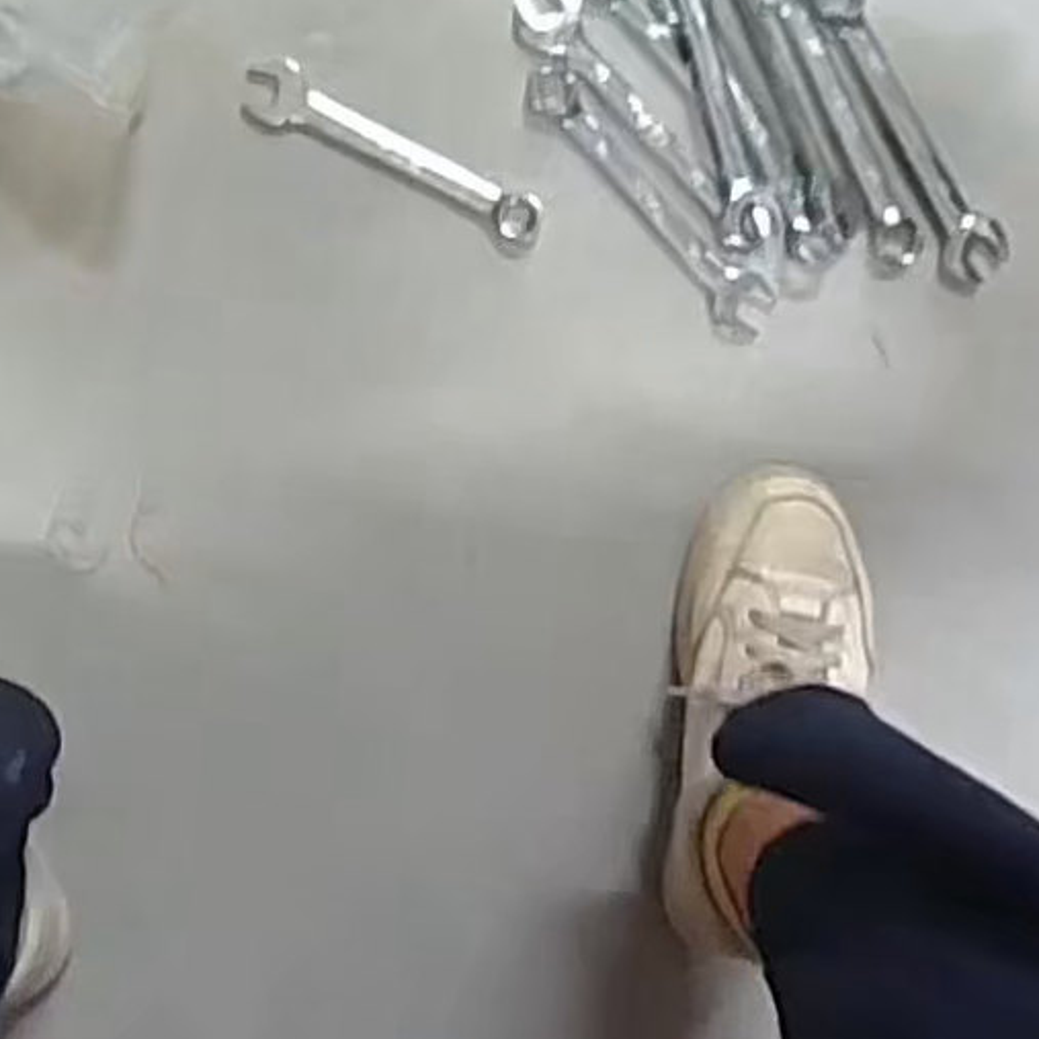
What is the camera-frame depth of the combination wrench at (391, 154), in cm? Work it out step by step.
Edges: (244, 78), (536, 242)
True size parallel to the image plane ≈ 15.3 cm
Size in the image = √((536 − 244)² + (242 − 78)²) = 335 px
Focal length ≈ 1320 px
Distance from the camera = focal length × true size ÷ size in the image = 1320 × 15.3 ÷ 335 = 60.3 cm
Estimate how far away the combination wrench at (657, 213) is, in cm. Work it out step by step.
Edges: (528, 71), (758, 331)
True size parallel to the image plane ≈ 16.1 cm
Size in the image = √((758 − 528)² + (331 − 71)²) = 347 px
Distance from the camera = focal length × true size ÷ size in the image = 1320 × 16.1 ÷ 347 = 61.2 cm
